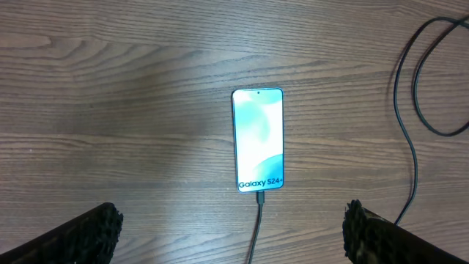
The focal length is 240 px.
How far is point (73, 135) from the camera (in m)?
0.32
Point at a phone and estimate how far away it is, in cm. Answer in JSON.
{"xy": [258, 103], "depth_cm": 34.5}
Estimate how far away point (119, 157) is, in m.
0.34
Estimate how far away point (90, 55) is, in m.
0.30
